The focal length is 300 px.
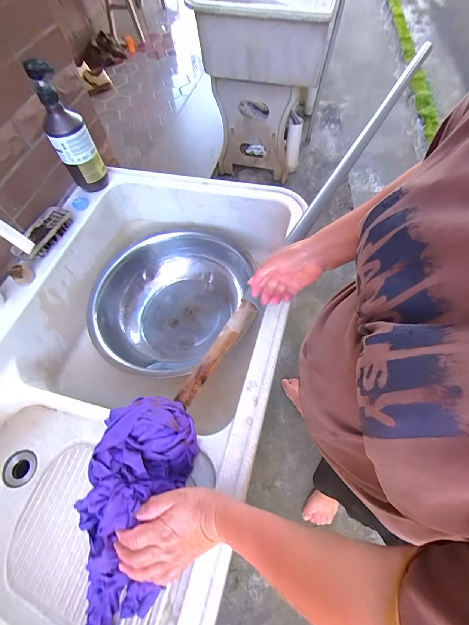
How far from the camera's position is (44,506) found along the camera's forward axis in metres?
0.511

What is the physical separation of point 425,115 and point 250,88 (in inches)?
49.88

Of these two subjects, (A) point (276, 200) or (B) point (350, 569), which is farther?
(A) point (276, 200)

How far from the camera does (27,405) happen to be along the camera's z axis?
61.4 cm

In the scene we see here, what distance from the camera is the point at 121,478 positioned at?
1.273 feet

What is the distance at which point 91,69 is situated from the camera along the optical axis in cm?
211.5

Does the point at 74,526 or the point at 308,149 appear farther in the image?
the point at 308,149

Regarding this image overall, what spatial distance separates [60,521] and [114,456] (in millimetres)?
214

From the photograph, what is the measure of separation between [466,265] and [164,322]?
2.371 feet

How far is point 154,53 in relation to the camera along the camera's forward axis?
81.76 inches

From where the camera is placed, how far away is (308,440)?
44.37 inches

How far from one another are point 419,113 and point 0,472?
8.652 ft

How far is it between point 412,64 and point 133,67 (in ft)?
6.946

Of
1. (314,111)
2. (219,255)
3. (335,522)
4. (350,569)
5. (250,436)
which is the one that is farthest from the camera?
(314,111)

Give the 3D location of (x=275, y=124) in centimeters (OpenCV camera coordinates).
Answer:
(19.7, -90.0, 146.0)

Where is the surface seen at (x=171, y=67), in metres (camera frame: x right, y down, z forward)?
(-0.434, -1.699, 2.148)

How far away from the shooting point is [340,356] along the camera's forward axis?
0.295m

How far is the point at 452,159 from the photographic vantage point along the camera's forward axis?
0.201 m

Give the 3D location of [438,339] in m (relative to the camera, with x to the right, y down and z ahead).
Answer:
(0.117, 0.016, 0.168)

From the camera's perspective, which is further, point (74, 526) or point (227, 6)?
point (227, 6)

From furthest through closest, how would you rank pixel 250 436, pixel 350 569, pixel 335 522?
pixel 335 522 > pixel 250 436 > pixel 350 569

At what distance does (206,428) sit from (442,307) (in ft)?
1.843

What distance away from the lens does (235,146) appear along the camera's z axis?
1.676 meters
